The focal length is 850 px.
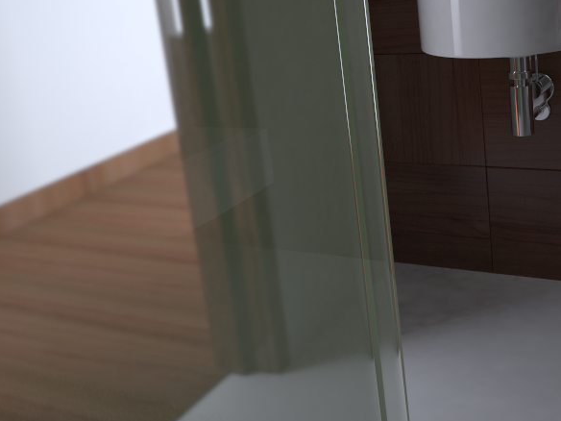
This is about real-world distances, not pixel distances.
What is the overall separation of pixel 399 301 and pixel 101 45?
1.95m

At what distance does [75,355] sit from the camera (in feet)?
1.50

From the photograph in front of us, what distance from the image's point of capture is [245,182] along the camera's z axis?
1.90 feet

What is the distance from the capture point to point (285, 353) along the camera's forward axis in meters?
0.64

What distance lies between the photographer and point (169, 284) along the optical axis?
1.70ft

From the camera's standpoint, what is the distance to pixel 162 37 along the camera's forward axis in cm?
50

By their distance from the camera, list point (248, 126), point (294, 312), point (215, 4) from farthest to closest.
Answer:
point (294, 312)
point (248, 126)
point (215, 4)

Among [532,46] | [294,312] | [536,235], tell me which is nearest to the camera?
[294,312]

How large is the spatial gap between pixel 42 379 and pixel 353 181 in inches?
13.5

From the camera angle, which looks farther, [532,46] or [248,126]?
[532,46]

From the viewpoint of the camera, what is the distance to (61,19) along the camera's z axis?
1.41 ft

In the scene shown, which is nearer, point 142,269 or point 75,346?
point 75,346

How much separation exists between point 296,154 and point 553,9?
1273 millimetres

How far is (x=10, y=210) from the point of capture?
0.41 meters

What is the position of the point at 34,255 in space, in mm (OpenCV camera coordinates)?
(-122, 22, 427)

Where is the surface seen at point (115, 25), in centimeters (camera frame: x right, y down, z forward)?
(-9, -10, 46)

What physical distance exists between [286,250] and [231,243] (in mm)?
70

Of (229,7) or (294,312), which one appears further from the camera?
(294,312)

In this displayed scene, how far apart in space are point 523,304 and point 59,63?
1.97 metres

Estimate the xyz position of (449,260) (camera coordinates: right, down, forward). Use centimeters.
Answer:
(49, 14, 248)

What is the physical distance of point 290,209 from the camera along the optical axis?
0.63m

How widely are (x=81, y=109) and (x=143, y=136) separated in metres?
0.05

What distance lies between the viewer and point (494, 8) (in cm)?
173
